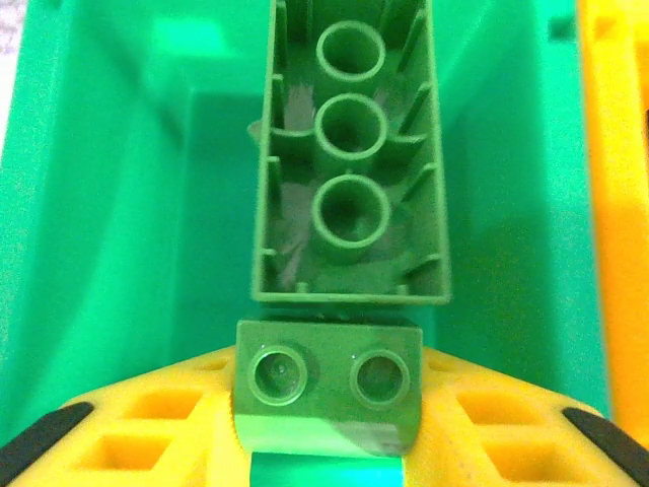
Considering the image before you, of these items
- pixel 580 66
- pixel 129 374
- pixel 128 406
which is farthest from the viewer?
pixel 129 374

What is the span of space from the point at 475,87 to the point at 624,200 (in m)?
0.055

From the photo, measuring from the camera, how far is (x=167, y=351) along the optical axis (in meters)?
0.145

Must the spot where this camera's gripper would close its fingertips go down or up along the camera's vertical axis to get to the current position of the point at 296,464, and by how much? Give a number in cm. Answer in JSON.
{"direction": "down", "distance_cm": 4.5}

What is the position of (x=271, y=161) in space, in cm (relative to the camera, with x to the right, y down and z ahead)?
(-0.9, -1.4, 7.2)

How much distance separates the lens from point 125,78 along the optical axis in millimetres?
107

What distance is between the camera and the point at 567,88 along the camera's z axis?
85 millimetres

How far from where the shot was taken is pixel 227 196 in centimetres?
15.7

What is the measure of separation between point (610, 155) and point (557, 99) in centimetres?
1.6

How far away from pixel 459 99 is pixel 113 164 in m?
0.106

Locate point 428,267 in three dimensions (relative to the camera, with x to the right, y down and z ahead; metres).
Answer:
(0.019, 0.005, 0.071)

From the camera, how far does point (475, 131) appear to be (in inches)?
4.62

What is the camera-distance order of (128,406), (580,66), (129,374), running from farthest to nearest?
(129,374) > (580,66) > (128,406)

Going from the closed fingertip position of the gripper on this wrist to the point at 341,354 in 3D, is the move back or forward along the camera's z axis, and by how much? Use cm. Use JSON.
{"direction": "back", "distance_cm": 2.7}

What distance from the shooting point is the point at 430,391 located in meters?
0.070

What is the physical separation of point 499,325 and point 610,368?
26 millimetres

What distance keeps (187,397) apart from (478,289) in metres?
0.080

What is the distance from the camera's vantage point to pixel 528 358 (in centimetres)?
8.6

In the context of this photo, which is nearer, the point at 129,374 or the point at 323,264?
the point at 323,264

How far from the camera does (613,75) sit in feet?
0.280

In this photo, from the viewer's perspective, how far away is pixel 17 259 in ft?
0.242

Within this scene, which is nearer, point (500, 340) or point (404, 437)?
point (404, 437)

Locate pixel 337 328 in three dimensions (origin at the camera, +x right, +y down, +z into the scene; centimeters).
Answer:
(0.2, 1.5, 6.9)

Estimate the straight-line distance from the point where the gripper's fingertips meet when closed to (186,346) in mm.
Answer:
73

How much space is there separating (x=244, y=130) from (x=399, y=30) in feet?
0.289

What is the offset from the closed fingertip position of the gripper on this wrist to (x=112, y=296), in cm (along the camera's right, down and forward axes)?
(-5.7, -1.5, 1.0)
